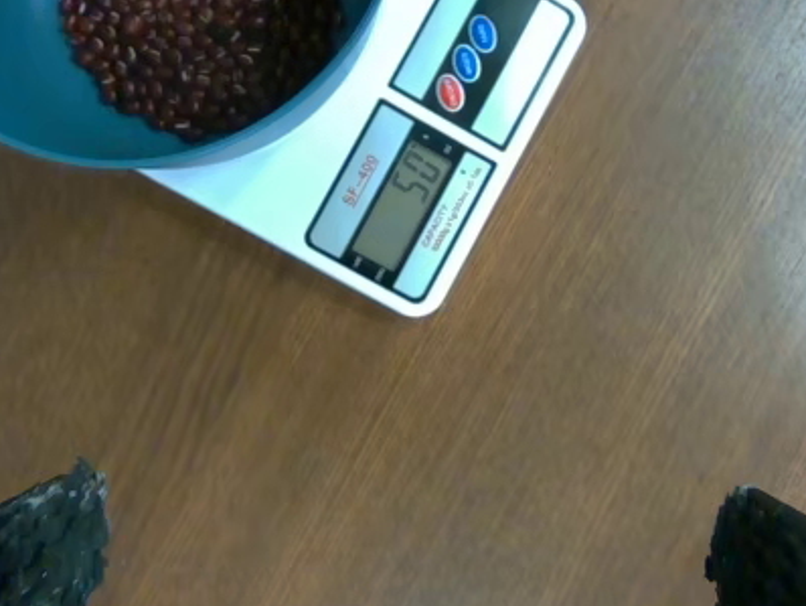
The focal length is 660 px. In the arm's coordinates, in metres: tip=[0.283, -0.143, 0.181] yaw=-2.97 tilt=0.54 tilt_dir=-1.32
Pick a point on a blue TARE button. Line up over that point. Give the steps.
Blue TARE button: at (485, 37)
Going straight down, the gripper lands at: (439, 399)
Error right in the picture ≈ 0.018 m
Error up in the picture ≈ 0.153 m
Picture right, in the arm's axes = (cos(yaw), sin(yaw)) = (cos(-2.97), sin(-2.97)) = (-0.985, -0.171)
Picture up, in the arm's axes = (-sin(yaw), cos(yaw)) = (0.171, -0.985)
Move = error right × picture right + error up × picture up = 0.018 × (-0.985, -0.171) + 0.153 × (0.171, -0.985) = (0.008, -0.154) m
New position = tip + move = (0.283, -0.143) + (0.008, -0.154) = (0.291, -0.297) m
Length of the move = √(0.008² + (-0.154)²) = 0.154 m
Lined up to begin with (within 0.02 m)? 0.154 ≥ 0.02, so no
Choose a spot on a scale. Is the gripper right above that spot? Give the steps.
Scale: at (367, 193)
Going straight down, the gripper lands at: (439, 399)
Error right in the picture ≈ -0.030 m
Error up in the picture ≈ 0.086 m
Picture right, in the arm's axes = (cos(yaw), sin(yaw)) = (cos(-2.97), sin(-2.97)) = (-0.985, -0.171)
Picture up, in the arm's axes = (-sin(yaw), cos(yaw)) = (0.171, -0.985)
Move = error right × picture right + error up × picture up = -0.030 × (-0.985, -0.171) + 0.086 × (0.171, -0.985) = (0.044, -0.080) m
New position = tip + move = (0.283, -0.143) + (0.044, -0.080) = (0.327, -0.223) m
Length of the move = √(0.044² + (-0.080)²) = 0.091 m
Lined up (within 0.02 m)? 0.091 ≥ 0.02, so no
